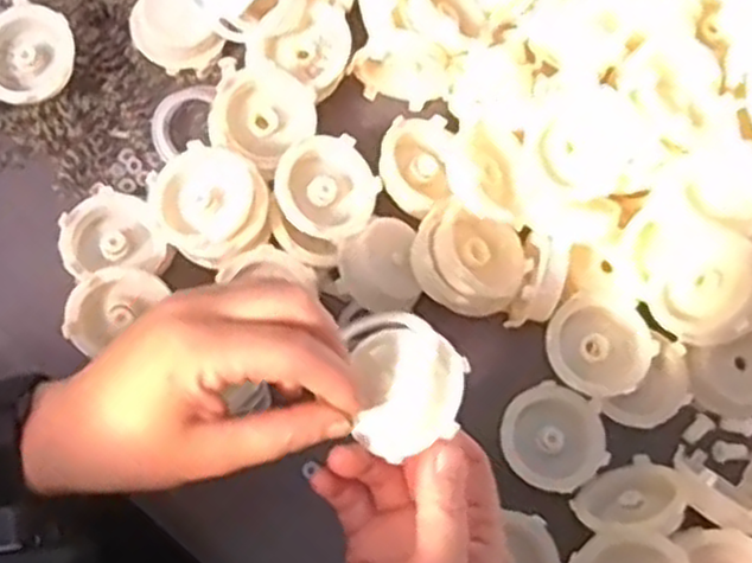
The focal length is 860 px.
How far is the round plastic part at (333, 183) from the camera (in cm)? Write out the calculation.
Opposite edges: (327, 135), (328, 242)
Physical size ≈ 5.6 cm
Apparent size = sqrt((328 - 327)^2 + (242 - 135)^2) = 107 px
Depth = focal length * physical size / apparent size = 860 * 5.6 / 107 = 45.0 cm
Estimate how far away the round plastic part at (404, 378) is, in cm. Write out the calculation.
Opposite edges: (401, 312), (401, 463)
Physical size ≈ 6.1 cm
Apparent size = 463 - 312 = 151 px
Depth = focal length * physical size / apparent size = 860 * 6.1 / 151 = 34.7 cm
